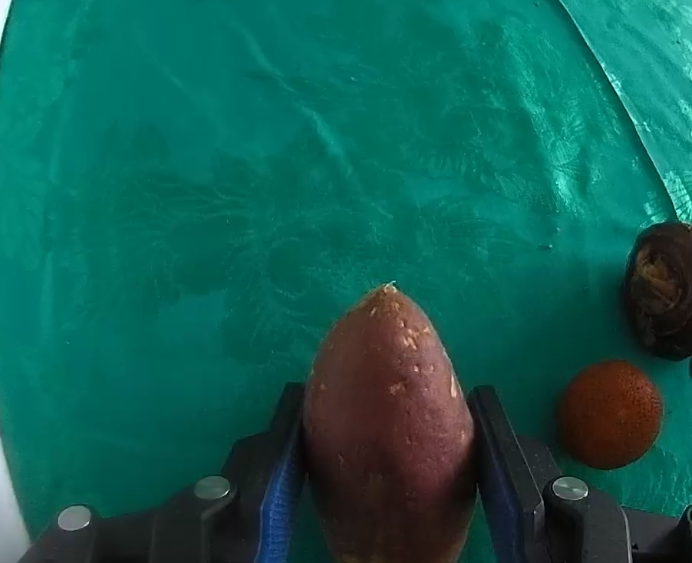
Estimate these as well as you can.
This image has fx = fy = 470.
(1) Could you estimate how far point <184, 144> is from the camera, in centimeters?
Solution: I'd say 15.3cm.
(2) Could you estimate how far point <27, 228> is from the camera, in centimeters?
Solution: I'd say 13.9cm.
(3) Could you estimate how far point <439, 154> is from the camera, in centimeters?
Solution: I'd say 15.8cm.
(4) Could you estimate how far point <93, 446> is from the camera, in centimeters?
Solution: I'd say 11.9cm.
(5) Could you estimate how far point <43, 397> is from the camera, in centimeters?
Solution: I'd say 12.2cm.
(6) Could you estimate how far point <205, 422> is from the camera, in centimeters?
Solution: I'd say 12.4cm.
